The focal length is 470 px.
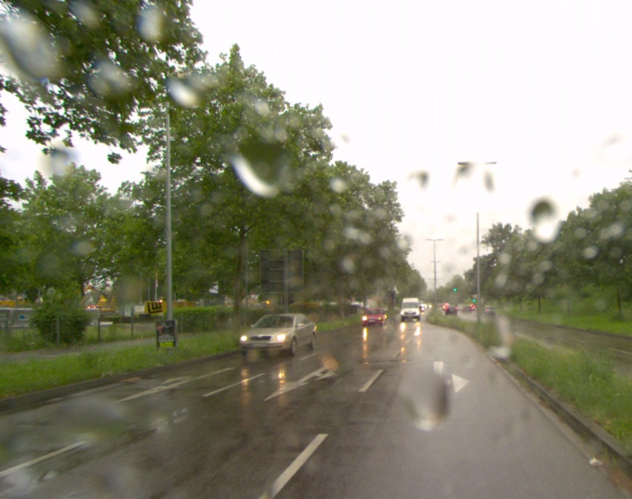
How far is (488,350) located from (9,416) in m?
12.0

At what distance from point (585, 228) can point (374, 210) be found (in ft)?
62.1

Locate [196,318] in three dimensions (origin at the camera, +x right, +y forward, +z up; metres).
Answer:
(-7.74, 35.59, -4.91)

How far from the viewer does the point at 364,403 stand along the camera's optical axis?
26.6ft

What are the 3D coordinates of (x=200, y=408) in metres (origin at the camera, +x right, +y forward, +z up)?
(-1.92, 8.85, -2.81)

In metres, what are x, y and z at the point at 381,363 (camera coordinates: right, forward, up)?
(2.02, 14.00, -3.41)

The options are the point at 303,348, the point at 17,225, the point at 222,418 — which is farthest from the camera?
the point at 303,348

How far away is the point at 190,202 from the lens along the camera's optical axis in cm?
2157

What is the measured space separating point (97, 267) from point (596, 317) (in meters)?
43.8

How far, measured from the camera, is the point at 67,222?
147 ft

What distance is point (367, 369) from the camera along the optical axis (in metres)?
12.7

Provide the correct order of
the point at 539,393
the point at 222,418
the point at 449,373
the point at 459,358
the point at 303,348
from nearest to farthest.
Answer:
the point at 539,393 < the point at 222,418 < the point at 449,373 < the point at 459,358 < the point at 303,348

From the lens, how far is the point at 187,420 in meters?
7.88

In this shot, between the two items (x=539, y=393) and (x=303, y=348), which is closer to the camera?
(x=539, y=393)

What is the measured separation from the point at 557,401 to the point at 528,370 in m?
2.28

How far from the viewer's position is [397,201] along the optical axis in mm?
48158

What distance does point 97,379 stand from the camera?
12.0 m

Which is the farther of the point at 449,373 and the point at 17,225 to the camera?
the point at 17,225

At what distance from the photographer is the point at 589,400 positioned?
5248 millimetres

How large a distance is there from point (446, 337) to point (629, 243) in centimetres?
1681

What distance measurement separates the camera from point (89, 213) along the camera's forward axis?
4498cm

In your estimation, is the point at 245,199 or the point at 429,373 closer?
the point at 429,373

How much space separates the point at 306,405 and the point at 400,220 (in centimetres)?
3980
